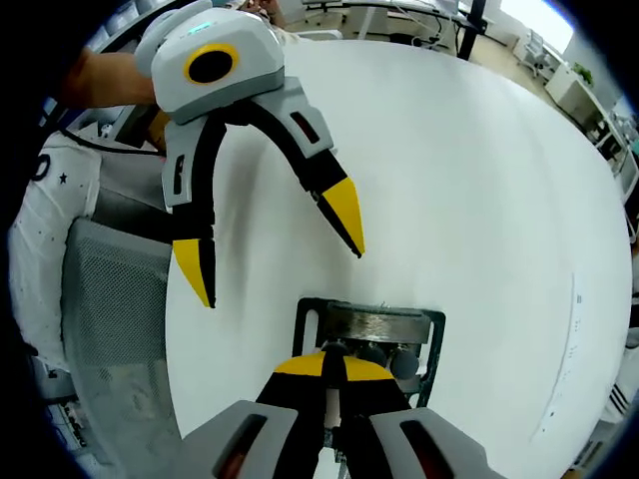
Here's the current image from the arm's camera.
less depth (the surface at (387,149) vs the surface at (467,318)): the surface at (467,318)
the surface at (369,212) distance from lens: 20.3 centimeters
measured depth of the surface at (397,280): 18.8 centimeters
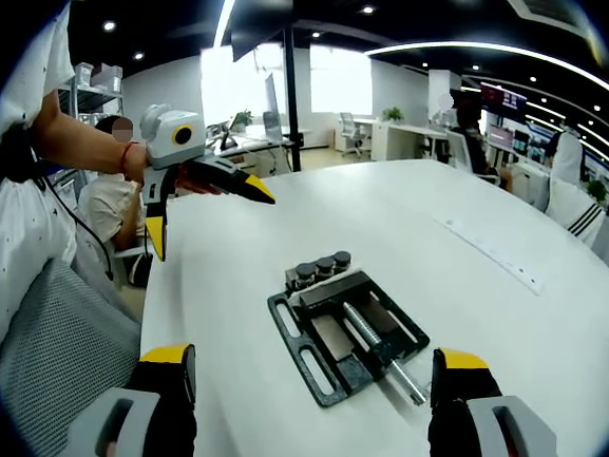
less depth (the surface at (298,213) vs the surface at (235,58)): the surface at (298,213)
the surface at (232,423) distance from lens: 13.7 centimeters
measured depth of the surface at (444,139): 316.8 centimeters
